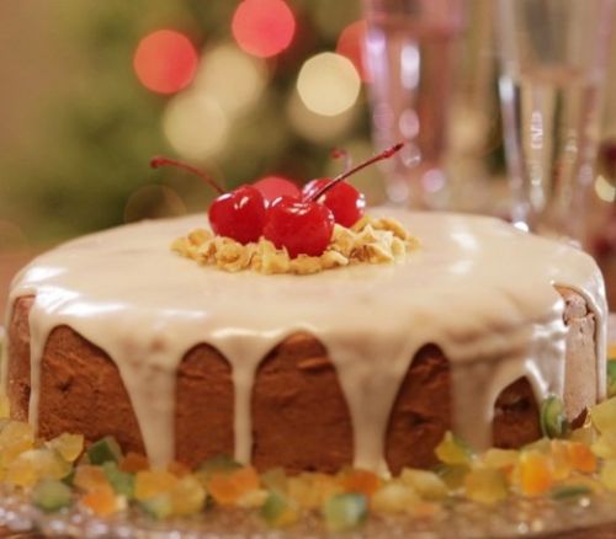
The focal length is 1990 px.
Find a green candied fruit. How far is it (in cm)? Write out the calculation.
Location: (553, 417)
Edge pixels: (550, 395), (556, 437)
Apparent span = √((556 - 550)² + (437 - 395)²) = 42 px
Actual span ≈ 1.3 cm
Depth = focal length · actual span / apparent span = 1990 · 1.3 / 42 = 61.6 cm
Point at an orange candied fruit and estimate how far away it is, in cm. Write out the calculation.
Location: (233, 485)
Edge pixels: (211, 494), (258, 475)
Apparent span = √((258 - 211)² + (494 - 475)²) = 51 px
Actual span ≈ 1.5 cm
Depth = focal length · actual span / apparent span = 1990 · 1.5 / 51 = 58.5 cm
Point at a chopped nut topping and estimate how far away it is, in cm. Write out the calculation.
Location: (280, 261)
Edge pixels: (171, 249), (418, 241)
Apparent span = √((418 - 171)² + (249 - 241)²) = 247 px
Actual span ≈ 8.2 cm
Depth = focal length · actual span / apparent span = 1990 · 8.2 / 247 = 66.1 cm
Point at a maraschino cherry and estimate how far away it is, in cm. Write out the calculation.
Location: (314, 214)
Edge pixels: (274, 244), (402, 145)
Apparent span = √((402 - 274)² + (244 - 145)²) = 162 px
Actual span ≈ 5.3 cm
Depth = focal length · actual span / apparent span = 1990 · 5.3 / 162 = 65.1 cm
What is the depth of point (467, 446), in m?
0.605
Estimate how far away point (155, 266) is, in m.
0.666
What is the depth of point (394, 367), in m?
0.596
